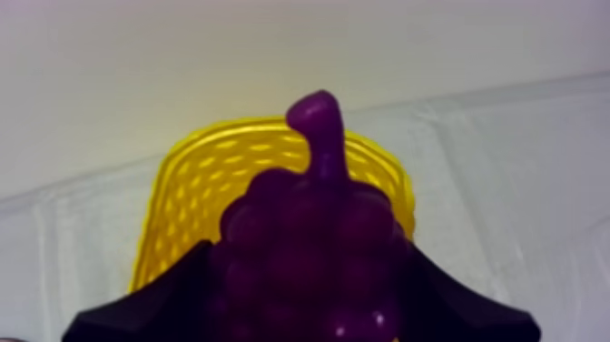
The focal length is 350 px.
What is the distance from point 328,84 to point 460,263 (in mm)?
215

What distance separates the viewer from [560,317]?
0.943 ft

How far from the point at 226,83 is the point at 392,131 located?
180mm

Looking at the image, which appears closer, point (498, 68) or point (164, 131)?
point (164, 131)

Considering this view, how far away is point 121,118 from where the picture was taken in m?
0.29

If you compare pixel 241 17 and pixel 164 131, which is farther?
pixel 164 131

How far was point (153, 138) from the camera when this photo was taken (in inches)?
13.00

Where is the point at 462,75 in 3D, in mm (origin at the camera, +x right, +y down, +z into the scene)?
(167, -110, 365)

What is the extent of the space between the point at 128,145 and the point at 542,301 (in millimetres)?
460

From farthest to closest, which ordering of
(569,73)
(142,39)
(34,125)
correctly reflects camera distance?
(569,73), (34,125), (142,39)

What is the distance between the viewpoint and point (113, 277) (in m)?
0.30

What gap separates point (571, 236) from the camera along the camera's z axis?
324 millimetres

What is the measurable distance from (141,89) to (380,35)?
21.3cm

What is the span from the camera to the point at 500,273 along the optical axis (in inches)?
12.17

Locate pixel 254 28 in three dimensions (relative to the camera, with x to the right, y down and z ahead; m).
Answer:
(-0.046, -0.110, 0.252)

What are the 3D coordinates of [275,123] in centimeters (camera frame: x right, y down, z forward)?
(-2.8, -3.5, 25.4)

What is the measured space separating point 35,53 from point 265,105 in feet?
0.71

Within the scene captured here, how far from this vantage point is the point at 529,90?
0.40 m

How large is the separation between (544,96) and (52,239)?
639 mm

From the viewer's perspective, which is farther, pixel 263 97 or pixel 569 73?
pixel 569 73

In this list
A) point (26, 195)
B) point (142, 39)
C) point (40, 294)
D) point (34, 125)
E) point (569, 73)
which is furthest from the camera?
point (569, 73)

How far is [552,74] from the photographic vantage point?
0.40m

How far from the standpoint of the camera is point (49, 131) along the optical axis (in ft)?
0.88
